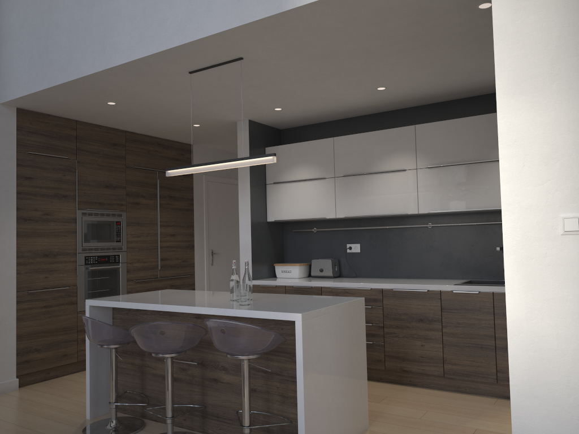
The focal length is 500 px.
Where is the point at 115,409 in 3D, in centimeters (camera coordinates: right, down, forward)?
(-118, 130, 338)

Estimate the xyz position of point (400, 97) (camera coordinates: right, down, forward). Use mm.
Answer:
(992, -1073, 4499)

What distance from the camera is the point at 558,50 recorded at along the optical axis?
203 cm

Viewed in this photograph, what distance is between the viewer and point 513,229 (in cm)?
210

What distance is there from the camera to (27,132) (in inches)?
180

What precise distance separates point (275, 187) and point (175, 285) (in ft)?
5.96

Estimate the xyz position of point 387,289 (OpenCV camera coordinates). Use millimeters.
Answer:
(835, 617, 4290)

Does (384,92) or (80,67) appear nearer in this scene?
(80,67)

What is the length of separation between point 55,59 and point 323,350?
305 cm

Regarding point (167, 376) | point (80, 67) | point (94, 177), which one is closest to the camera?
point (167, 376)

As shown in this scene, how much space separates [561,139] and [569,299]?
64 centimetres

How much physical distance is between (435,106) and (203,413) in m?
3.35

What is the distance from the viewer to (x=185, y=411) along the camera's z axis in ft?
11.0

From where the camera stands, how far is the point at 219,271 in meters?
6.68

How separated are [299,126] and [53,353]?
3.34m

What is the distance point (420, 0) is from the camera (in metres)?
2.67

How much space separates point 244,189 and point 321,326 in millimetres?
2587

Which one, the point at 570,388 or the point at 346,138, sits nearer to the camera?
the point at 570,388

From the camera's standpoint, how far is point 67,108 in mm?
4569

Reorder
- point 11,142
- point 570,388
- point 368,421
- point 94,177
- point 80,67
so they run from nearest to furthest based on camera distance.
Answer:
point 570,388, point 368,421, point 80,67, point 11,142, point 94,177

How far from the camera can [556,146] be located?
2020mm

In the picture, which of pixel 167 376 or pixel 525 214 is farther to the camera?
pixel 167 376

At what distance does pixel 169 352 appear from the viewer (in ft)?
9.74
